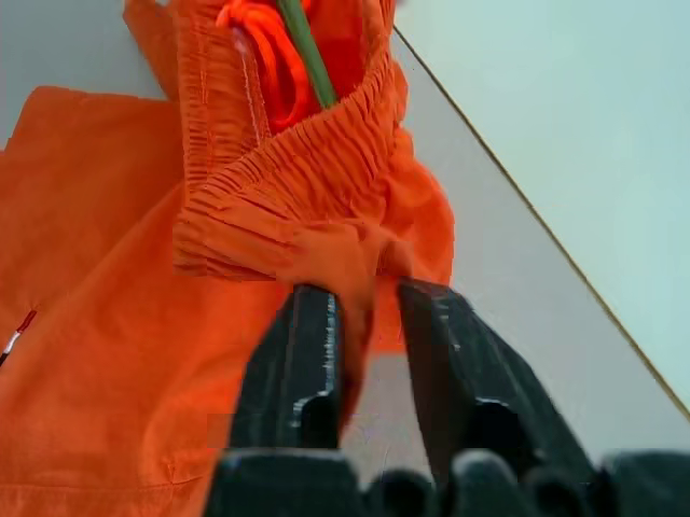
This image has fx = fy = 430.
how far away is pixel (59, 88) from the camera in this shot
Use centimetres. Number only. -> 25.2
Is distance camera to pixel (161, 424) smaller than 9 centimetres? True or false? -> false
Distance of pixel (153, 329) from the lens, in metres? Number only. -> 0.207
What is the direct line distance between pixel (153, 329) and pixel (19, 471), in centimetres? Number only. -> 8.1
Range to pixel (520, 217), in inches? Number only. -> 12.5
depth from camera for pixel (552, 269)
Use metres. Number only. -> 0.308
